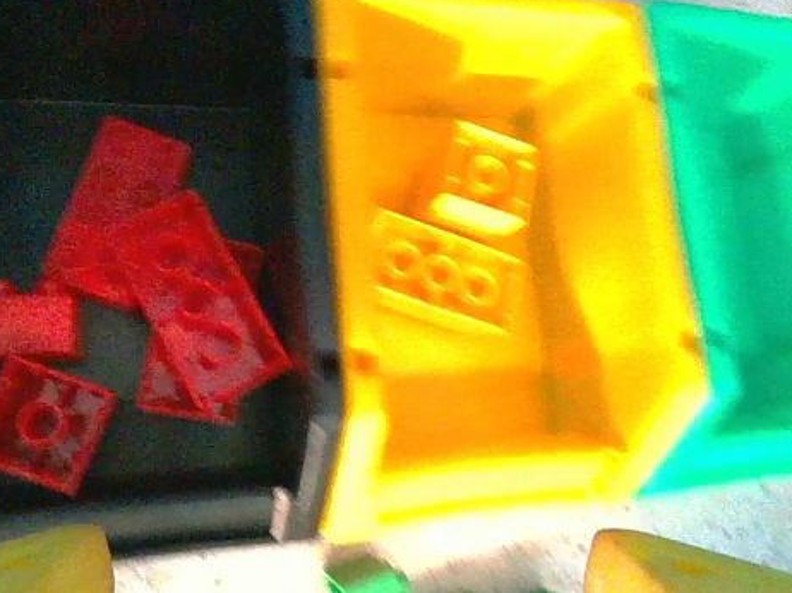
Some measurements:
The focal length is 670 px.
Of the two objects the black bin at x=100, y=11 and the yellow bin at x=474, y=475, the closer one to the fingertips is the yellow bin.
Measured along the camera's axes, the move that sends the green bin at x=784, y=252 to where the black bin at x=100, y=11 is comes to 27.9 cm to the left, 6.4 cm up and 10.3 cm back.
